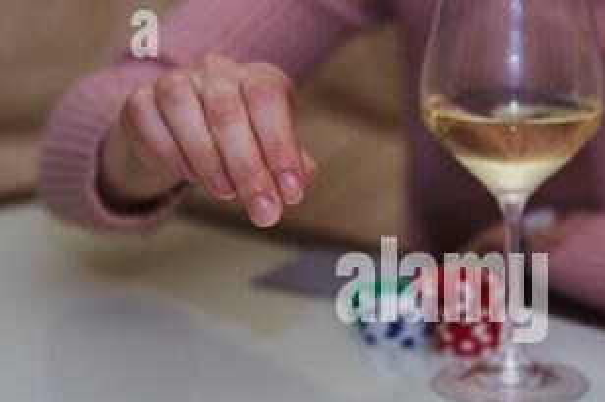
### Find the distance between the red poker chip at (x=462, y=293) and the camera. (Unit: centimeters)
113.3cm.

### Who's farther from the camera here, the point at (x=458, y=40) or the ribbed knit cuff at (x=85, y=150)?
The ribbed knit cuff at (x=85, y=150).

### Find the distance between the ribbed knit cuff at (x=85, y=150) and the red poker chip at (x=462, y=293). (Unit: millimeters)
242mm.

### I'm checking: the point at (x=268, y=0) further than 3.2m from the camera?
No.

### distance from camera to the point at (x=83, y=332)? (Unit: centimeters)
114.5cm.

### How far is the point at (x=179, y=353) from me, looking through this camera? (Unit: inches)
43.7in.

